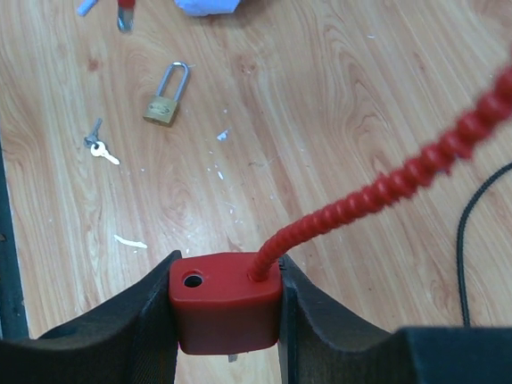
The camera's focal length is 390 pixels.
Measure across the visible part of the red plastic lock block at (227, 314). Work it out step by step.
True span ≈ 3.2 cm
Endpoints: (222, 254), (231, 352)
Apparent span = √((231 − 222)² + (352 − 254)²) = 98 px
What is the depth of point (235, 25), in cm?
42.4
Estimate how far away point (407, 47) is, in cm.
40.0
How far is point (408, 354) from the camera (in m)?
0.03
